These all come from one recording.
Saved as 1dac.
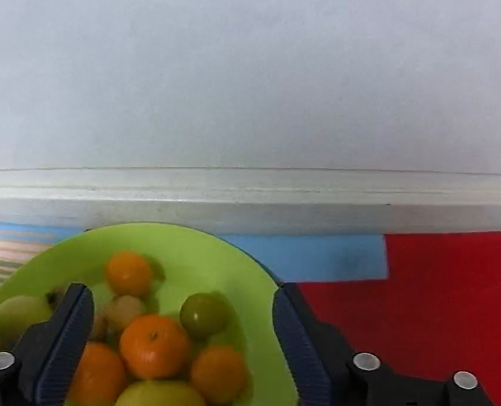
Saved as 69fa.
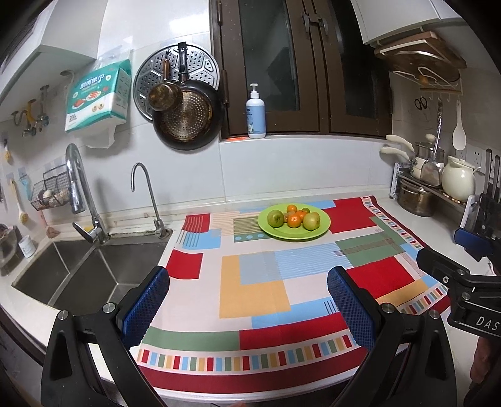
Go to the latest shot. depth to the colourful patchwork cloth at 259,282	14.8 inches
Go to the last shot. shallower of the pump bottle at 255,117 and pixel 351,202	The pump bottle at 255,117
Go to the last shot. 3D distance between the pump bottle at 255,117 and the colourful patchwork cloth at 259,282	18.8 inches
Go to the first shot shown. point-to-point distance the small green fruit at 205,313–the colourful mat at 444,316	6.8 inches
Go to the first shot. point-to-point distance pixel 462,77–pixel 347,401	9.2 inches
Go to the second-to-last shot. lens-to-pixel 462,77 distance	8.5 inches
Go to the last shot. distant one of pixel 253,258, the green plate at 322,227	The green plate at 322,227
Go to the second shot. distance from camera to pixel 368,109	24.1 inches
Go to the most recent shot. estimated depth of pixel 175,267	16.5 inches
